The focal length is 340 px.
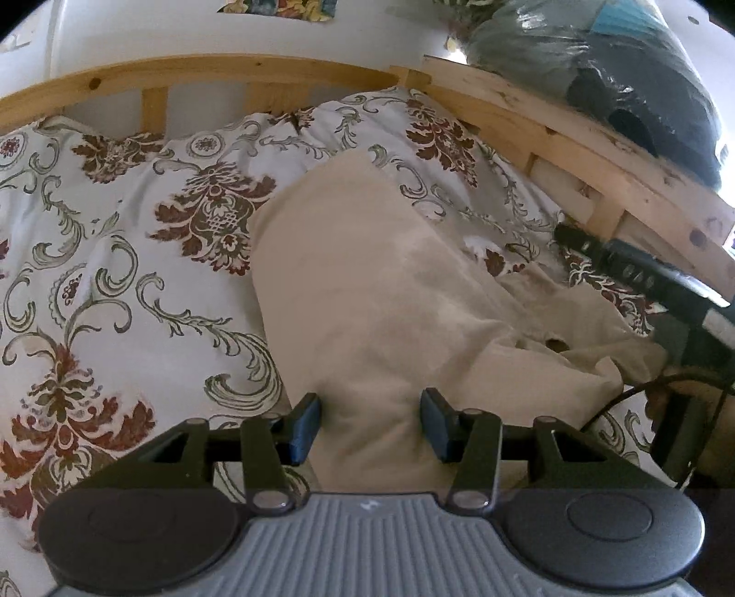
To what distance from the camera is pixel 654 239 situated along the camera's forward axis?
0.380 meters

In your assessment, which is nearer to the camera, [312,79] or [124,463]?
[124,463]

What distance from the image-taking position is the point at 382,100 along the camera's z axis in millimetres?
509

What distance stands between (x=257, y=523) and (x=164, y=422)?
0.610ft

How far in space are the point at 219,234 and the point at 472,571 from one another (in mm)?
364

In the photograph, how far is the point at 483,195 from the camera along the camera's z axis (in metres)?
0.494

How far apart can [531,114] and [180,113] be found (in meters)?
0.607

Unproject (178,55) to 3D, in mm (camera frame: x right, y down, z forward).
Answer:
(-308, -419, 357)

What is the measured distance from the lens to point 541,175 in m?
0.506

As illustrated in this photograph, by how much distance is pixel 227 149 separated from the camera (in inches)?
16.78

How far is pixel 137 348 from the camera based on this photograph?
8.95 inches

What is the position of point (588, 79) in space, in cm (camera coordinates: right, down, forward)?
(31.5, -34.6, 32.7)

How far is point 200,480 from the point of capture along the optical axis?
0.202 ft

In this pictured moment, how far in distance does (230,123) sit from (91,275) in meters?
0.400

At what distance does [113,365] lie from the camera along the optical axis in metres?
0.210

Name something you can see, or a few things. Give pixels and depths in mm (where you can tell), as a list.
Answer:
- black cable [622,397]
- wooden bed rail [207,74]: 406 mm
- floral bedspread [138,257]: 278 mm
- large cream garment [368,276]

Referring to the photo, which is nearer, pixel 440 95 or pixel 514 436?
pixel 514 436

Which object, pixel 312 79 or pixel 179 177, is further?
pixel 312 79
